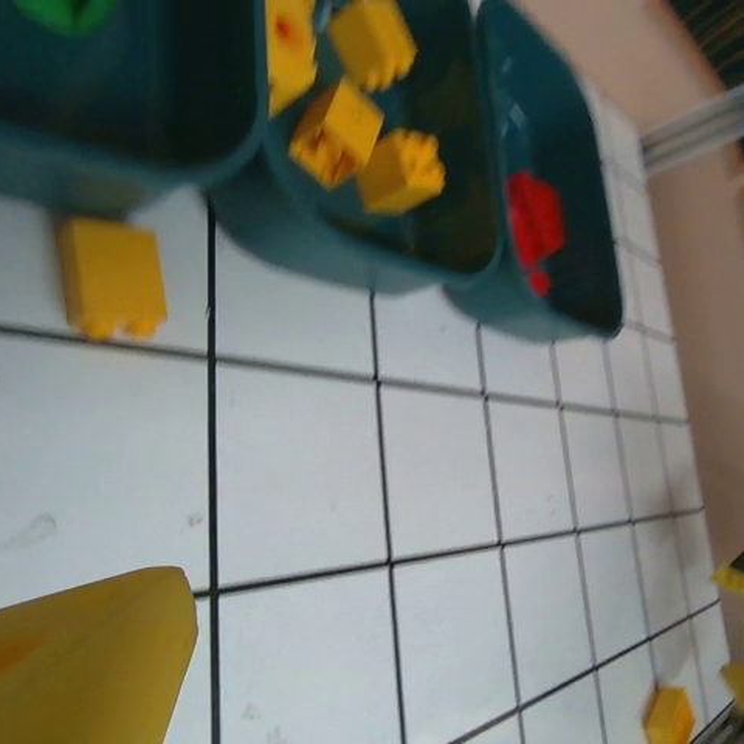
The loose yellow brick @ (x=110, y=276) is located 21cm from the end effector's fingertips.
